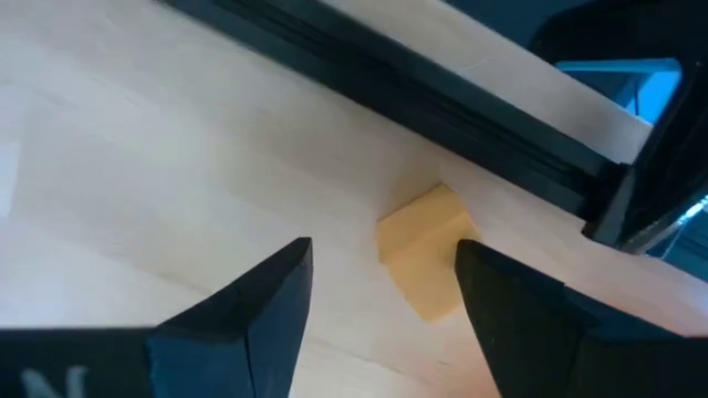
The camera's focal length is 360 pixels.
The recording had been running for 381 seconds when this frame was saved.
**How far off is point (495, 234) from the pale wooden block at (426, 263)? Roughly is fine.**
Roughly 4cm

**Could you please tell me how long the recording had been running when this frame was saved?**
381 seconds

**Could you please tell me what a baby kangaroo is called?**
A joey

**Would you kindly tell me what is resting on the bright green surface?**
The surface is actually pale rather than bright green, and a small tan object is resting on it.

**Tell me how far into the scene point (79, 125) sits, measured from the camera. Roughly is fine.**
Roughly 12cm

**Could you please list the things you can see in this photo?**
There are two dark gripper fingers, a small tan block-like object, a long black bar, and some black and blue items on a pale surface.

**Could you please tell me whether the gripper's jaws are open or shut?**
The gripper's jaws are open, with a clear gap between them.

